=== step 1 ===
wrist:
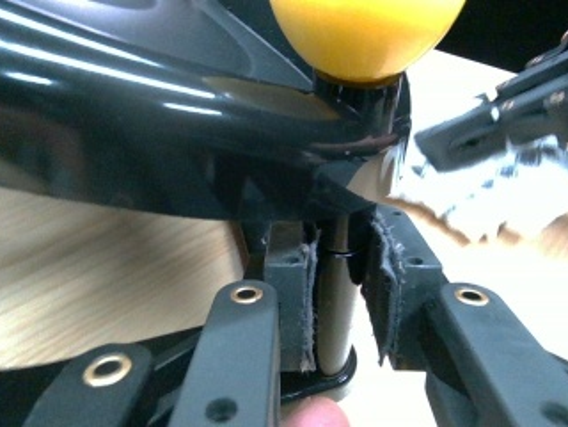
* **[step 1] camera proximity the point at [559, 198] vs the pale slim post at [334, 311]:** pale slim post at [334, 311]
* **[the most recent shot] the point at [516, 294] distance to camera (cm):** 17.4
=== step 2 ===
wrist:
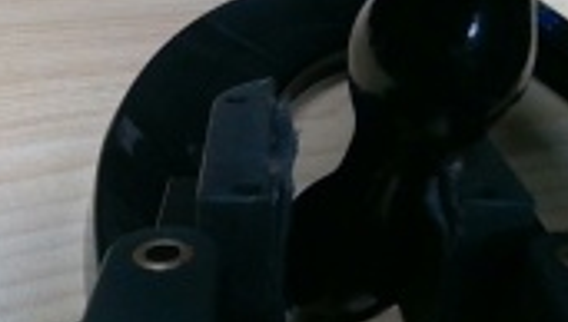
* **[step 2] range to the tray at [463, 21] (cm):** 7.3
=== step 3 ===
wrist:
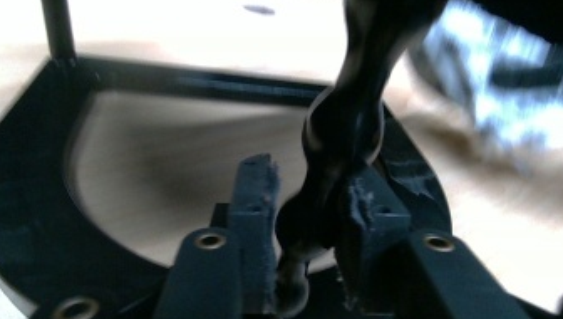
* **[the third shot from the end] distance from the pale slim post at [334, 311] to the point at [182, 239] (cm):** 11.9
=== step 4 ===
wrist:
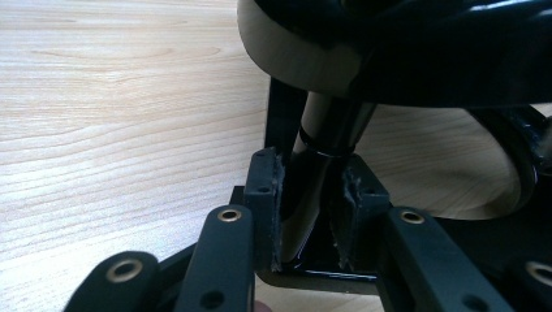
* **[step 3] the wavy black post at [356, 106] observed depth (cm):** 8.0
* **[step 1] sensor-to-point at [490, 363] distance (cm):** 5.4
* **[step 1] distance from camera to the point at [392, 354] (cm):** 8.1
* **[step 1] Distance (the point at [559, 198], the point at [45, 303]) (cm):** 26.0
